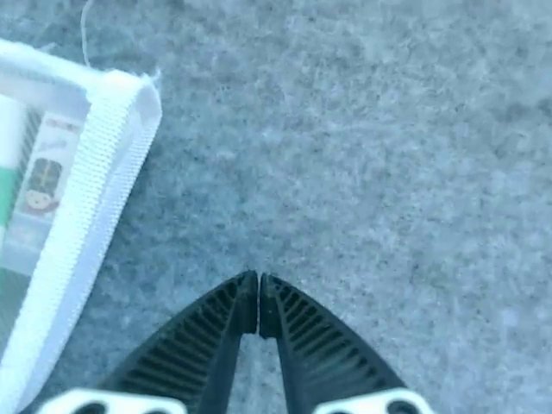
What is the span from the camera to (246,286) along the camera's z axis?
0.117 m

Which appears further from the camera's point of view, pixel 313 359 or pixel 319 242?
pixel 319 242

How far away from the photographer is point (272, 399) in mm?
127

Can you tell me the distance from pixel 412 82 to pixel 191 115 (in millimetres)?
84

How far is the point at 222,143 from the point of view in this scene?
143 millimetres

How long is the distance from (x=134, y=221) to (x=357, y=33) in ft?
0.358

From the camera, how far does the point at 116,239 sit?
0.137 meters

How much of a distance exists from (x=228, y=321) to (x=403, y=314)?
6.6cm

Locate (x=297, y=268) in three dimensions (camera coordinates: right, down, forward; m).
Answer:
(0.004, 0.022, 0.138)

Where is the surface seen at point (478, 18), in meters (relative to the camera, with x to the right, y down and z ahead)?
(0.075, -0.074, 0.153)

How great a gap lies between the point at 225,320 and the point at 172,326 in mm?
14

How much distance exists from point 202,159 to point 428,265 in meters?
0.090

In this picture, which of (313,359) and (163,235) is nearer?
(313,359)

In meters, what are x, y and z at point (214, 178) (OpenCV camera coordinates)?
(-0.026, -0.010, 0.141)

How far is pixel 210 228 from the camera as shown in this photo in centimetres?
13.9

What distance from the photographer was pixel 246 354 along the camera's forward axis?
12.7 centimetres

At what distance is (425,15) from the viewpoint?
0.500 ft

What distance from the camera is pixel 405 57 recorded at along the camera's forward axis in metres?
0.150

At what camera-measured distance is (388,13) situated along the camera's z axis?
15.2 cm

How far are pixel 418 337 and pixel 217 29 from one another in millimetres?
135

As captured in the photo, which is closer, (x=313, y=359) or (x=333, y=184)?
(x=313, y=359)
